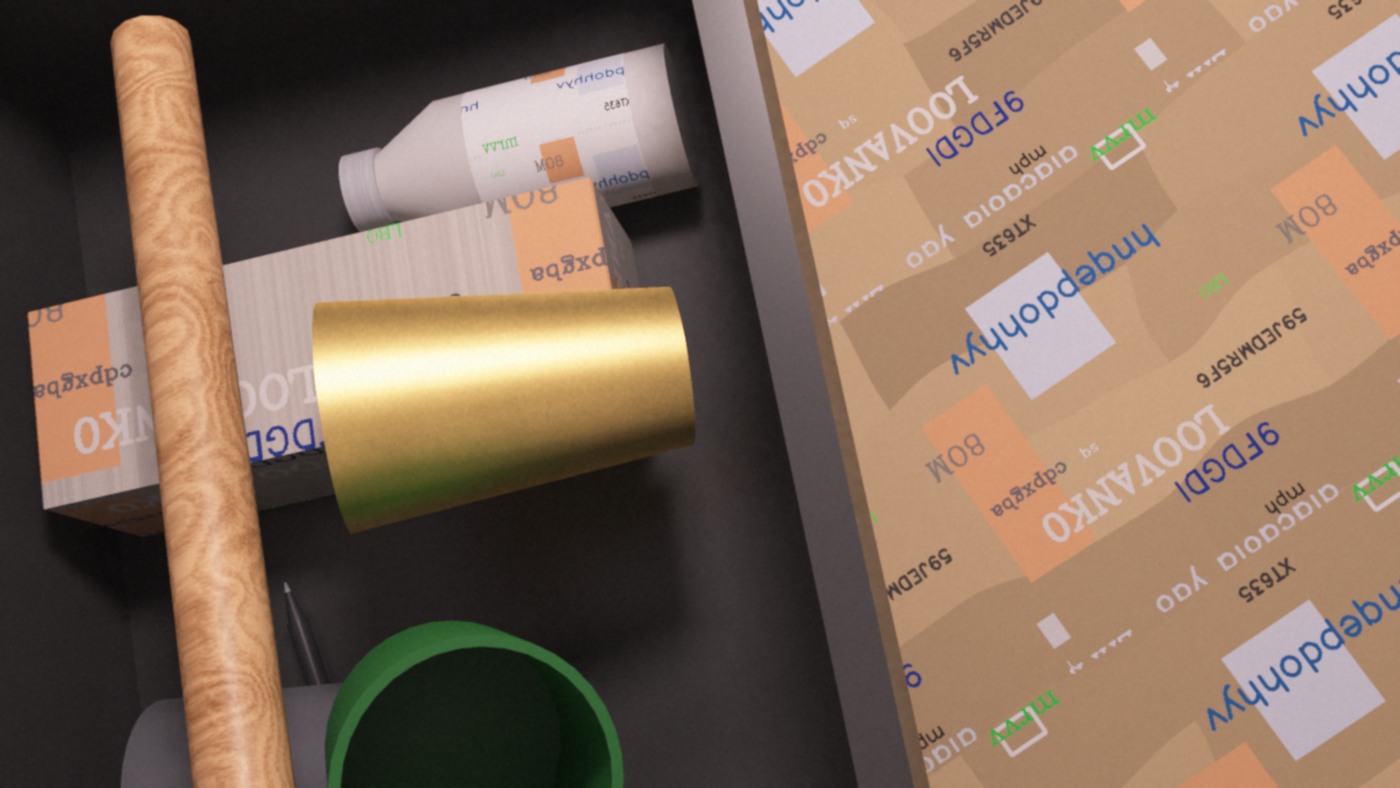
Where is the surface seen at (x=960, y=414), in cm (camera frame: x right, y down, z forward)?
(9.5, 0.7, 58.1)

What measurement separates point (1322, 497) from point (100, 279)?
1.551 ft

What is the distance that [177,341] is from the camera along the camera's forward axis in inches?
17.89

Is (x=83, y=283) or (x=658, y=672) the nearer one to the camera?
(x=658, y=672)

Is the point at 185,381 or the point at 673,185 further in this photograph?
the point at 673,185

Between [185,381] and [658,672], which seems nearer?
[185,381]

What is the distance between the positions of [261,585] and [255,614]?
0.034ft

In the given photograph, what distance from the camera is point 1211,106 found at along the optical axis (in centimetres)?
58.5

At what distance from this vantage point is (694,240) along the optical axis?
0.603 meters

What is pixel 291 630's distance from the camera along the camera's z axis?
594mm

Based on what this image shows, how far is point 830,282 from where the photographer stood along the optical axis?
1.955 feet

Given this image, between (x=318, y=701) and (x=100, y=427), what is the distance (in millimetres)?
122

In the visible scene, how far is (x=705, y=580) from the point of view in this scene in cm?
58.2

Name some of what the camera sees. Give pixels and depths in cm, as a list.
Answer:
- bottle (533,142): 56.3 cm

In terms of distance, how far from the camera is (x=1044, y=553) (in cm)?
56.9

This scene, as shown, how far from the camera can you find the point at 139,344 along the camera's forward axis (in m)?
0.554

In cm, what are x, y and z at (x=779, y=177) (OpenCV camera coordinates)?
(2.1, -5.8, 42.9)

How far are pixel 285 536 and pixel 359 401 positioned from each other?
0.174m
